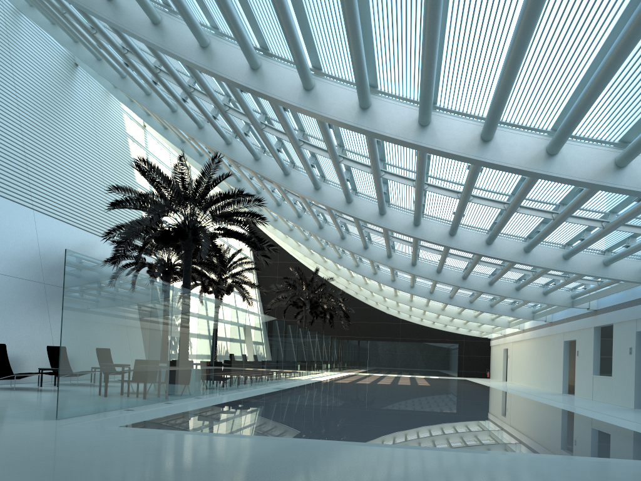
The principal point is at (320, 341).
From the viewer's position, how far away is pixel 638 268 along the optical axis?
44.1ft

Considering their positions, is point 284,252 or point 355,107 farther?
point 284,252

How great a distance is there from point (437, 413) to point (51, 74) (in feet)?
63.8

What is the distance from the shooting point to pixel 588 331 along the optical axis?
20.2m

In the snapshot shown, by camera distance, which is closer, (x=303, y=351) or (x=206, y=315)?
(x=206, y=315)

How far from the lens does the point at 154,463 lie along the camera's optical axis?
5433 millimetres

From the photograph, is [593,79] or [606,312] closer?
[593,79]

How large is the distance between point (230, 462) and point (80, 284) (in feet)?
16.0

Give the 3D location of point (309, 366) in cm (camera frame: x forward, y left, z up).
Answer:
(2998, 60, -132)

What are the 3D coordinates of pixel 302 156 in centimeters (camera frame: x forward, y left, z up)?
(1245, 41, 422)

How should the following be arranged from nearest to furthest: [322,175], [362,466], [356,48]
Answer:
1. [362,466]
2. [356,48]
3. [322,175]

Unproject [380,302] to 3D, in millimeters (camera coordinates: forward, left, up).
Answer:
(38697, -4239, 2829)

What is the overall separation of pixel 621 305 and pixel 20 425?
1678 cm

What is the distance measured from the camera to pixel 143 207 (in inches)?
633

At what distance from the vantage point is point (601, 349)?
2097cm

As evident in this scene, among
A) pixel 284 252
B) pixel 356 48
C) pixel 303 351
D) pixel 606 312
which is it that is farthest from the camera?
pixel 284 252

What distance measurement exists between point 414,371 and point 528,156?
36.0 meters

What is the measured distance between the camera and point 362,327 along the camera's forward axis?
45.4 meters

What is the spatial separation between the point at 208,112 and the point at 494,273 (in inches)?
416

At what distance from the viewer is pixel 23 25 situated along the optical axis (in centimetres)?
1963

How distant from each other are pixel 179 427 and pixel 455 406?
8.48m

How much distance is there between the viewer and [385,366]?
43.7 metres

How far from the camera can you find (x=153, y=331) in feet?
37.6
